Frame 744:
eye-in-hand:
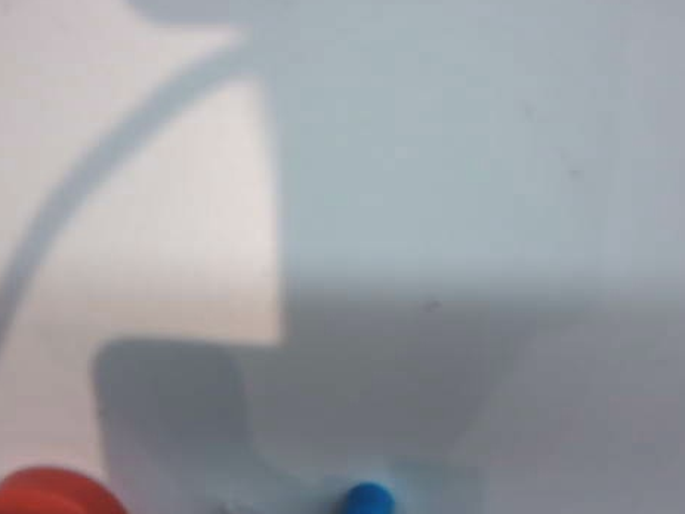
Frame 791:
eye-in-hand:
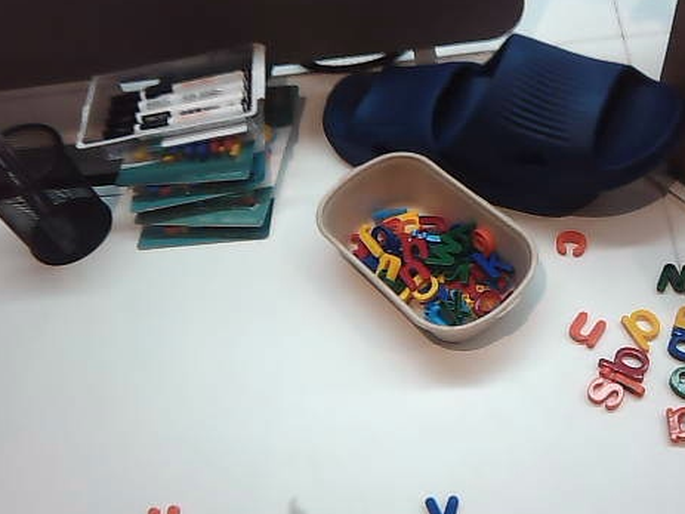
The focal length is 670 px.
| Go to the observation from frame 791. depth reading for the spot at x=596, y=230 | 0.555 m |
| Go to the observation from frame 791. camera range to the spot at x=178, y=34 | 0.711 m |
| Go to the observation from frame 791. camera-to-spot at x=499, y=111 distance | 0.520 m |
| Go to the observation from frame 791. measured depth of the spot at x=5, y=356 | 0.612 m |
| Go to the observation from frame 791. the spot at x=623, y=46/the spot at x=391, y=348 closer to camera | The spot at x=391, y=348 |
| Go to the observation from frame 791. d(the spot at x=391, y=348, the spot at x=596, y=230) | 0.200 m |
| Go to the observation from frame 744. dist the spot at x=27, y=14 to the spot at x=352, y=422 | 0.067 m |
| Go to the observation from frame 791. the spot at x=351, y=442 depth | 0.492 m |
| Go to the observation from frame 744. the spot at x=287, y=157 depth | 0.086 m |
